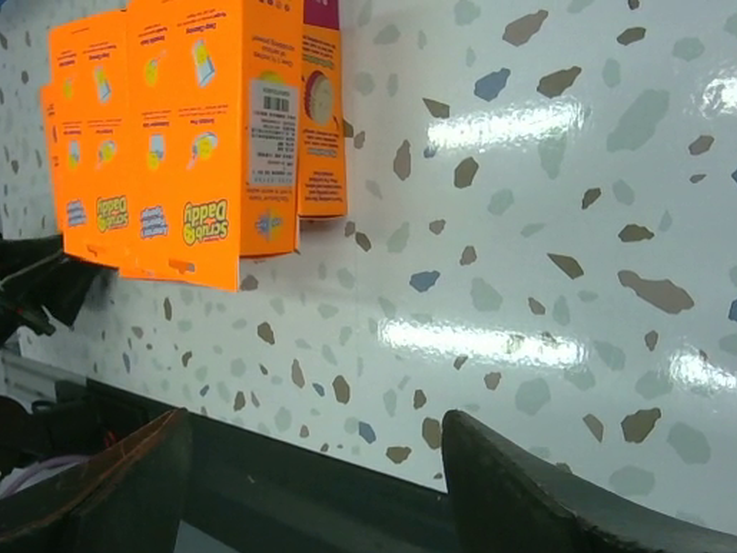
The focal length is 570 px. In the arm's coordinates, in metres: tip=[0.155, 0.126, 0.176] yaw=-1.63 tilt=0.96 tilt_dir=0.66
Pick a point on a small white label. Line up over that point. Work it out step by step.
Small white label: pixel (272, 103)
Spot straight below the gripper: (558, 336)
Error right in the image ≈ -0.120 m
Error up in the image ≈ 0.110 m
Image right, in the arm's axes = (cos(yaw), sin(yaw)) = (cos(-1.63), sin(-1.63)) = (-0.059, -0.998)
Image up, in the arm's axes = (-sin(yaw), cos(yaw)) = (0.998, -0.059)
Move = error right × image right + error up × image up = -0.120 × (-0.059, -0.998) + 0.110 × (0.998, -0.059) = (0.117, 0.113) m
Goal = tip + move = (0.155, 0.126) + (0.117, 0.113) = (0.272, 0.239) m
Distance to move = √(0.117² + 0.113²) = 0.163 m
Already lined up (within 0.02 m)? 0.163 ≥ 0.02, so no
